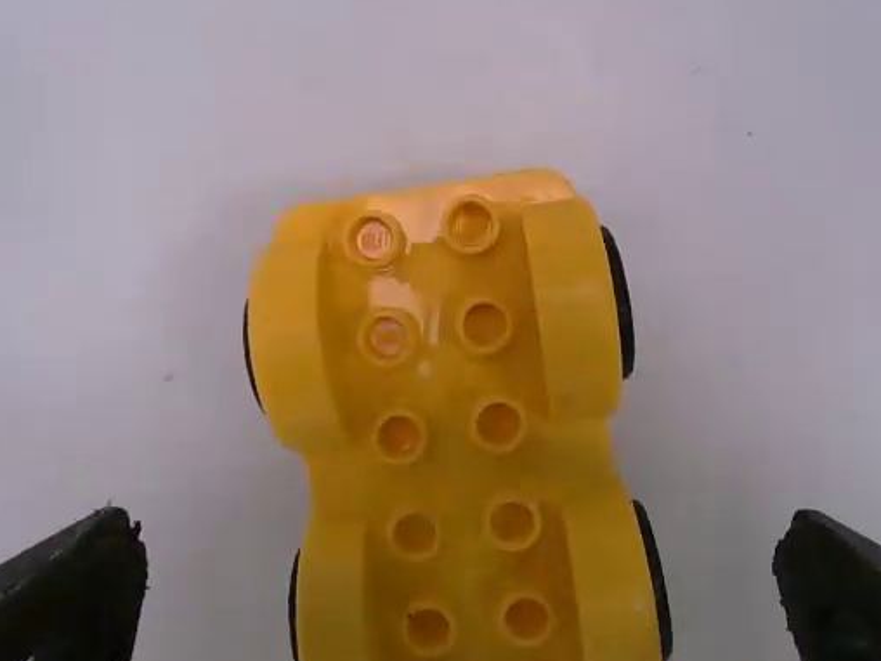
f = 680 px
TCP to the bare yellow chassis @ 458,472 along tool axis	0.6 inches
